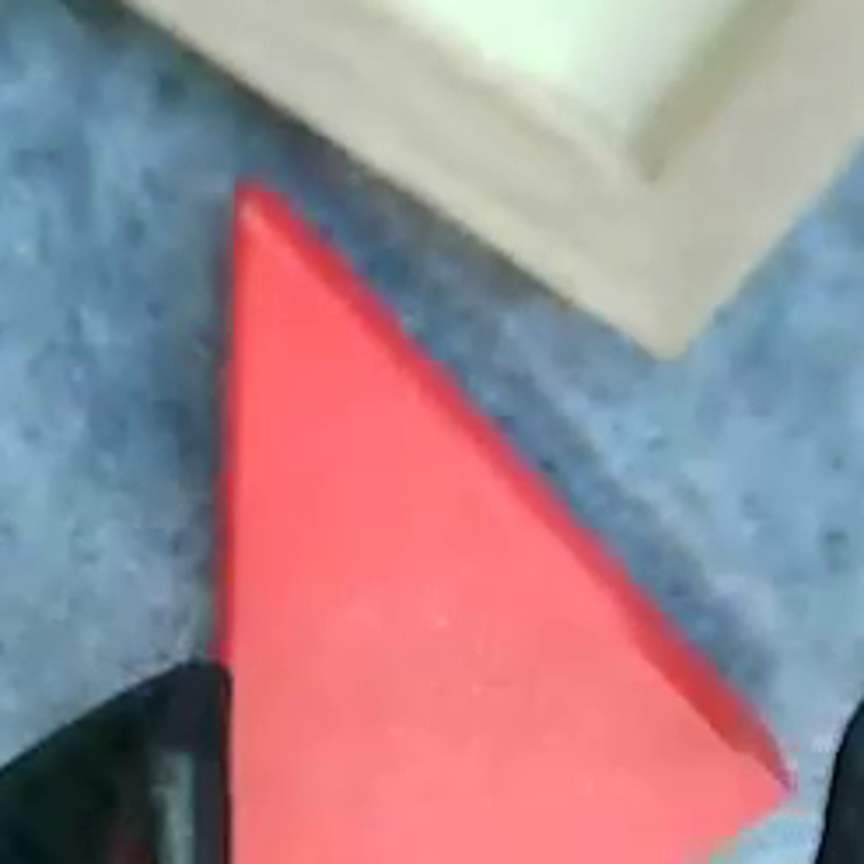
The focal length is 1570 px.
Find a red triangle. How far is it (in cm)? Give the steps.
Pixel: (480, 750)
Edge pixels: (230, 666), (723, 684)
Size in pixels = √((723 - 230)² + (684 - 666)²) = 493 px
True size ≈ 4.1 cm
Distance = focal length · true size / size in pixels = 1570 · 4.1 / 493 = 13.1 cm
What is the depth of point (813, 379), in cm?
12.1
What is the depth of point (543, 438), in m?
0.125
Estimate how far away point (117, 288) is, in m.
0.121
